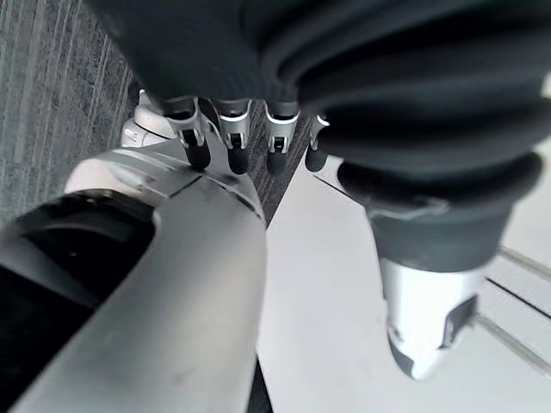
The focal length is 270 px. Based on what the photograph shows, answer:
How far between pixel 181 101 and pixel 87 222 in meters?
0.06

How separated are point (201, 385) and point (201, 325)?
1.5cm

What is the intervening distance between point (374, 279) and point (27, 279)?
368 mm

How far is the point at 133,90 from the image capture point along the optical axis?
0.53 m

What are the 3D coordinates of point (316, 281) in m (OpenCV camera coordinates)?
(0.066, 0.110, 0.500)

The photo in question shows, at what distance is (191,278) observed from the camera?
0.09 m

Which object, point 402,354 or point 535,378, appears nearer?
point 402,354

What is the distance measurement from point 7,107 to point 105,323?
67.6 centimetres

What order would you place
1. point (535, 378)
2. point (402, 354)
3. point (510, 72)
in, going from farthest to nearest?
1. point (535, 378)
2. point (402, 354)
3. point (510, 72)

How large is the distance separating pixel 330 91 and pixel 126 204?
9.2cm

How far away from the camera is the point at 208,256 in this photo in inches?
3.79

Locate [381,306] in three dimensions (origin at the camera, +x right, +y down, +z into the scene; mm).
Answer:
(133, 111, 356)

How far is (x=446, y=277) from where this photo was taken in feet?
0.21

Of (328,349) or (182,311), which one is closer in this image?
(182,311)

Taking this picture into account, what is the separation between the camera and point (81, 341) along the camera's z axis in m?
0.06

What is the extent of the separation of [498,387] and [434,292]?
0.25 m

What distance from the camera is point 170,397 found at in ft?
0.21

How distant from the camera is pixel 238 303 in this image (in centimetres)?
9.5

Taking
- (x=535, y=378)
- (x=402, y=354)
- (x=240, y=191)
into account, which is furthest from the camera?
(x=535, y=378)

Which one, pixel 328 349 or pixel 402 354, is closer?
pixel 402 354

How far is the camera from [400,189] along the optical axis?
0.06m

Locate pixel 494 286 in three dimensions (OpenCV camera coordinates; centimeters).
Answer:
(19.2, 5.8, 24.3)

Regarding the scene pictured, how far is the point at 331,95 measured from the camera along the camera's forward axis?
0.06 meters
